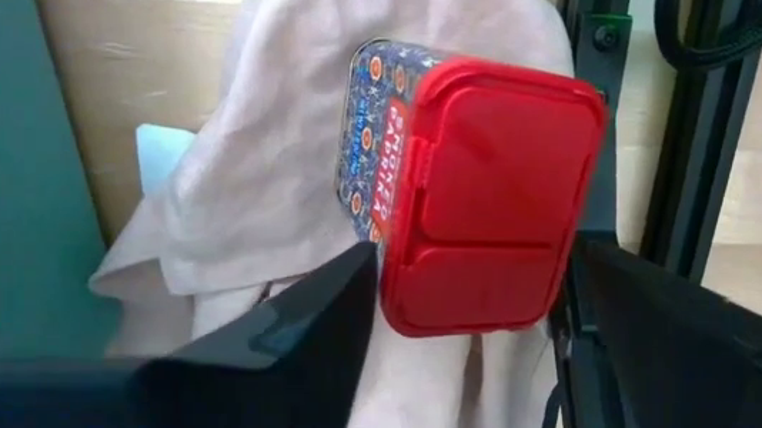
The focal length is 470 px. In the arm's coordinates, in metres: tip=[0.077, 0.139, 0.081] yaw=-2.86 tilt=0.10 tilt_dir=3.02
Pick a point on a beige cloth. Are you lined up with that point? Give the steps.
Beige cloth: pixel (263, 194)
Going straight down, the gripper lands at: (492, 260)
Gap right in the picture ≈ -0.070 m
Gap up in the picture ≈ -0.009 m (measured in the arm's xy plane; from this camera angle, the point appears above the landing spot)
Picture right, in the arm's axes = (cos(yaw), sin(yaw)) = (cos(-2.86), sin(-2.86)) = (-0.961, -0.278)
Picture up, in the arm's axes = (-sin(yaw), cos(yaw)) = (0.278, -0.961)
Move = gap right * picture right + gap up * picture up = -0.070 * (-0.961, -0.278) + (-0.009) * (0.278, -0.961) = (0.065, 0.028) m
New position = tip + move = (0.077, 0.139) + (0.065, 0.028) = (0.142, 0.167) m
Length of the move = sqrt(0.065^2 + 0.028^2) = 0.071 m
Lined up (within 0.02 m)? 0.071 >= 0.02, so no
